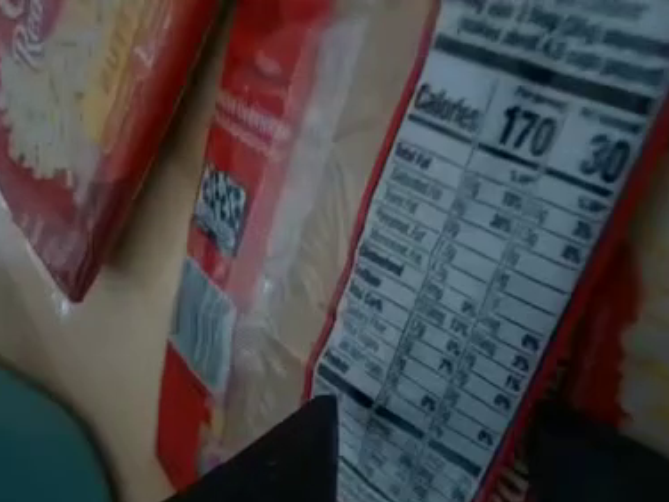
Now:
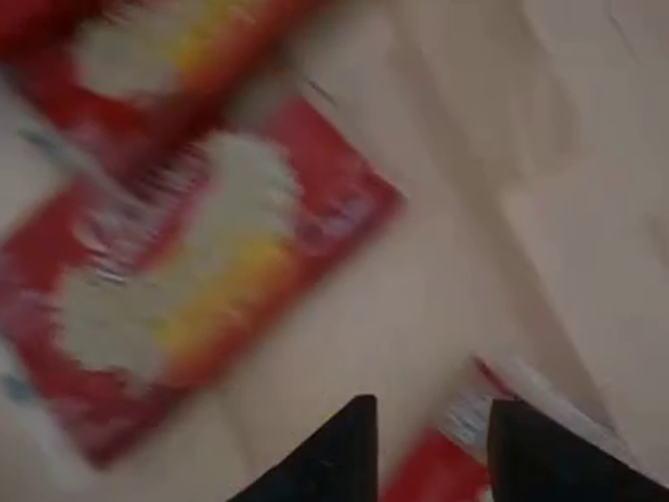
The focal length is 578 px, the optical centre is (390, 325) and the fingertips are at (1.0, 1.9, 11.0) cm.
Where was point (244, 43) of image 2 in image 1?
out of view
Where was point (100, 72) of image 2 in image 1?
out of view
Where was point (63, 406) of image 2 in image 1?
[29, 230]
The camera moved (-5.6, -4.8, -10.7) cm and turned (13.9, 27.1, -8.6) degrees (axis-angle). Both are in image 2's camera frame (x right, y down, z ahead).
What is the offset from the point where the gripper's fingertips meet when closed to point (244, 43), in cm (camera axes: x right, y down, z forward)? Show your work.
Same point in image 1: out of view, so can't triangulate
Depth by eye ~ 22.5 cm
Right of the camera = (x - centre x) * depth / focal length = (244 - 390) * 22.5 / 578 = -5.7 cm
Down from the camera = (y - centre y) * depth / focal length = (43 - 325) * 22.5 / 578 = -11.0 cm
From the fingertips = (right, down, depth) - fingertips = (-5.7, -11.0, 22.5) - (1.0, 1.9, 11.0) = (-6.7, -12.9, 11.5) cm
Between the fingers? no
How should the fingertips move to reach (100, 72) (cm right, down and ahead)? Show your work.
Same point in image 1: out of view, so can't triangulate
Depth by eye ~ 22.7 cm
Right of the camera ~ -11.5 cm
Down from the camera ~ -10.1 cm
From the fingertips = (right, down, depth) - fingertips = (-11.5, -10.1, 22.7) - (1.0, 1.9, 11.0) = (-12.5, -12.0, 11.7) cm
Between the fingers? no
